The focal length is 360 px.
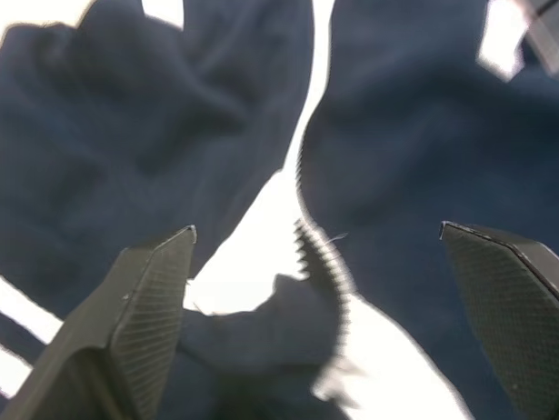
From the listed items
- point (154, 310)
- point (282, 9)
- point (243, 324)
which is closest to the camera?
point (154, 310)

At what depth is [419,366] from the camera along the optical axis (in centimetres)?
14.8

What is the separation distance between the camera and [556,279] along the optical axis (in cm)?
6.4

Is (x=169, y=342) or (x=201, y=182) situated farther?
(x=201, y=182)

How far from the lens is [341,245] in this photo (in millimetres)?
167

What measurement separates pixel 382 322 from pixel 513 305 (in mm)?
87

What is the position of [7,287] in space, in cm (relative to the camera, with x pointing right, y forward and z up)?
(-11.7, 15.2, -3.4)

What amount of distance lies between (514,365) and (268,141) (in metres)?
0.141

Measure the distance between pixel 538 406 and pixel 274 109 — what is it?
0.162 metres

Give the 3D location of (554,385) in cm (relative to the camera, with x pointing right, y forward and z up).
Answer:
(4.9, 6.3, -3.1)

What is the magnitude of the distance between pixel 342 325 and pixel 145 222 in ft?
0.327

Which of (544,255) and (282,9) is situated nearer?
(544,255)

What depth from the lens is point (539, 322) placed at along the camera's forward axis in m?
0.065

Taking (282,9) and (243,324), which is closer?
(243,324)

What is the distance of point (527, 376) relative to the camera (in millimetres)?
68

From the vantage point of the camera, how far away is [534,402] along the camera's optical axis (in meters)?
0.067

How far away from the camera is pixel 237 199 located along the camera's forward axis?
171 millimetres

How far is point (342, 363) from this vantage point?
14.6 cm

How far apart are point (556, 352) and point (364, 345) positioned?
9.5cm

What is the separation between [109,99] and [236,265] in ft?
0.357

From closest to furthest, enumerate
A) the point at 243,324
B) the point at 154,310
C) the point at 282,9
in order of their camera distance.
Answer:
the point at 154,310 < the point at 243,324 < the point at 282,9

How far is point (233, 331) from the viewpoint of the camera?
5.65 inches

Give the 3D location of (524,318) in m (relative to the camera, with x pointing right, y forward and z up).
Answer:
(0.047, 0.068, -0.021)
